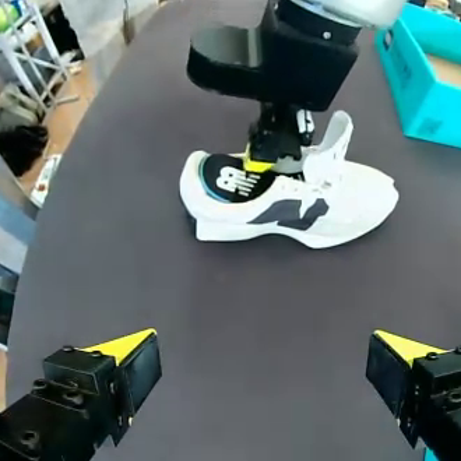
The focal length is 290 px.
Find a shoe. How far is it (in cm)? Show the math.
Pixel: (331, 203)
Edge pixels: (194, 218), (372, 169)
Size in pixels = sqrt((372 - 194)^2 + (218 - 169)^2) = 185 px
Real size: about 24.4 cm
Depth = focal length * real size / size in pixels = 290 * 24.4 / 185 = 38.2 cm
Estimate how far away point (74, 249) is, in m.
0.384
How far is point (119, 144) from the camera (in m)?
0.466
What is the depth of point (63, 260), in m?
0.376
